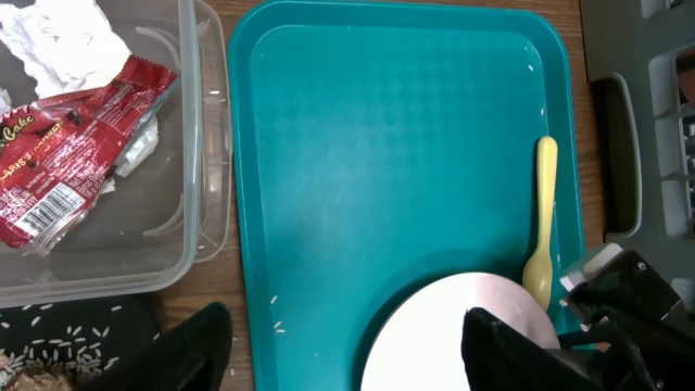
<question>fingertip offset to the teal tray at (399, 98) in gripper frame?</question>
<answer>Shift 4.3 centimeters to the right, 1.5 centimeters up and 23.3 centimeters forward.</answer>
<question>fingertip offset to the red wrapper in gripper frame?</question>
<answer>Shift 16.2 centimeters to the left, 1.5 centimeters up and 12.5 centimeters forward.</answer>
